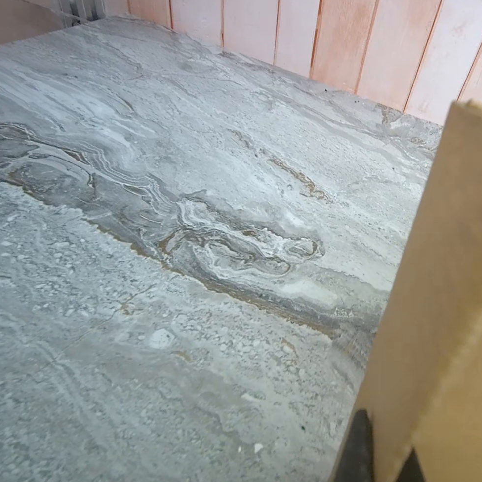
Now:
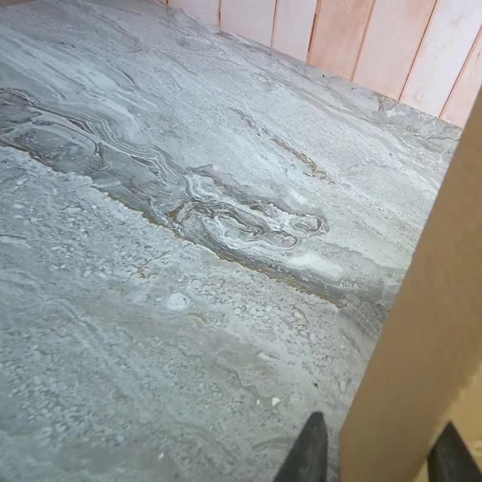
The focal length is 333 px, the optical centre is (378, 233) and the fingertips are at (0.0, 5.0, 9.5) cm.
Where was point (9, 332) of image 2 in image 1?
out of view
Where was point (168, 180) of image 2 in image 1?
[160, 208]
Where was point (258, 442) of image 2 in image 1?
out of view
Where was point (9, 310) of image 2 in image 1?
out of view
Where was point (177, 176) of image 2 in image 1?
[170, 203]
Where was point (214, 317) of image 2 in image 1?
[198, 355]
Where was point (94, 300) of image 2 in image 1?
[74, 341]
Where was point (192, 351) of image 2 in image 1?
[173, 394]
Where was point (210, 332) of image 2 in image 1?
[193, 372]
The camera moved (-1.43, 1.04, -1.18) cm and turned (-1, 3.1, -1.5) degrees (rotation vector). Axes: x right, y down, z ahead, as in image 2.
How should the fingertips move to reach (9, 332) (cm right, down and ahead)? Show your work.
In image 1: out of view, so can't triangulate
Estimated depth ≈ 13.8 cm
Right of the camera ≈ -15.4 cm
Down from the camera ≈ 3.8 cm
Offset = (right, down, depth) - fingertips = (-15.4, 3.8, 13.8) - (0.0, 5.0, 9.5) = (-15.4, -1.2, 4.3) cm
Between the fingers? no
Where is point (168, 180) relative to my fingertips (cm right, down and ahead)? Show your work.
In image 1: (160, 208)
Lens distortion: small
Without the rotation = (160, 208) rotated by (1, -3.1, 1.5) degrees = (134, 195)
Disparity in x = 134 - 168 = -34 px
Pixels from centre = 134 - 378 = -244 px
Depth = (focal length × move right - pixels from centre × move ahead) / disparity = (333 × (-1.43) - (-244) × (-1.18)) / (-34) = (-476.19 - 287.92) / (-34) = -764.11 / (-34) = 22.5 cm
Right of the camera ≈ -14.2 cm
Down from the camera ≈ -3.4 cm
Offset = (right, down, depth) - fingertips = (-14.2, -3.4, 22.5) - (0.0, 5.0, 9.5) = (-14.2, -8.4, 13.0) cm
Between the fingers? no
